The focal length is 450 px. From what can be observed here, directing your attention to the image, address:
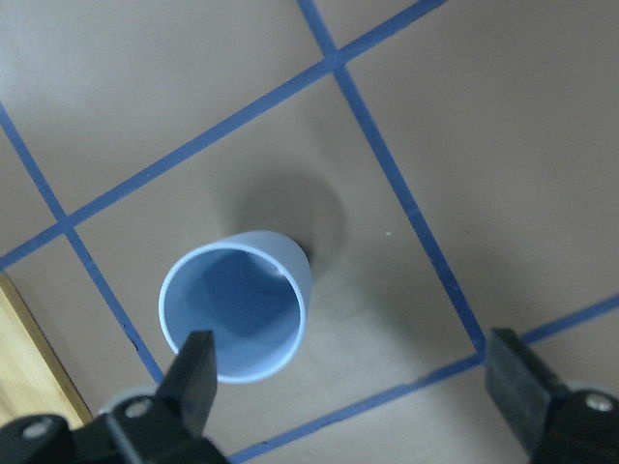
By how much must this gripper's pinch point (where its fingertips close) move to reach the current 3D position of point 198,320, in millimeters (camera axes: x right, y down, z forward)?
(-81, 14, 106)

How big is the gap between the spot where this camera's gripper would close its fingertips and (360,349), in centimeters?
17.5

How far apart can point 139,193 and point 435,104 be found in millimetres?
213

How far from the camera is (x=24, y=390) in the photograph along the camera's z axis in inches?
14.34

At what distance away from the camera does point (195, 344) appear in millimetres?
133

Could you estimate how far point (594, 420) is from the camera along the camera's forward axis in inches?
3.69

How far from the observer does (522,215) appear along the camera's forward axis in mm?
294

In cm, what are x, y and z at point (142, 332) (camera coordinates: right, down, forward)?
(-13.4, 7.8, 34.6)

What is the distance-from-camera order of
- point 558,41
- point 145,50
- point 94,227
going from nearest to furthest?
1. point 558,41
2. point 145,50
3. point 94,227

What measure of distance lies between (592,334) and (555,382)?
0.23 metres

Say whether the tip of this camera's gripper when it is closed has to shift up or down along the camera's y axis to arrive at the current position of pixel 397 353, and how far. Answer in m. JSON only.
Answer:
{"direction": "down", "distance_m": 0.049}

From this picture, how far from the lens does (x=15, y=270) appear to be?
350 mm

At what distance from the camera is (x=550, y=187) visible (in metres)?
0.29

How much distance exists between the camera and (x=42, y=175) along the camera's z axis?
1.089 feet

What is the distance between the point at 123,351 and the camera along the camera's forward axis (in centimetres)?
35.2

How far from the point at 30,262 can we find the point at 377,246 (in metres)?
0.27

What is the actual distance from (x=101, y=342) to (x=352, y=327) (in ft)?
0.65

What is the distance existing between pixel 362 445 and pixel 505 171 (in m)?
0.22

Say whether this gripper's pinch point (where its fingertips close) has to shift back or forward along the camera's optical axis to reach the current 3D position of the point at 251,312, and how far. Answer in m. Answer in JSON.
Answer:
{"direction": "forward", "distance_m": 0.146}

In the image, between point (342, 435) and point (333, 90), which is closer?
point (333, 90)

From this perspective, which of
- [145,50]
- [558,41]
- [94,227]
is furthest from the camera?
[94,227]

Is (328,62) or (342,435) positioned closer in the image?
(328,62)

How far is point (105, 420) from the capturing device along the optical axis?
3.82 inches

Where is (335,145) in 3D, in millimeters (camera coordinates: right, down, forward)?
(12, -57, 301)

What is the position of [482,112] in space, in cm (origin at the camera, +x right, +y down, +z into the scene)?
(10.4, -7.5, 28.6)

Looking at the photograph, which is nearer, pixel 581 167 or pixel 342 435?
pixel 581 167
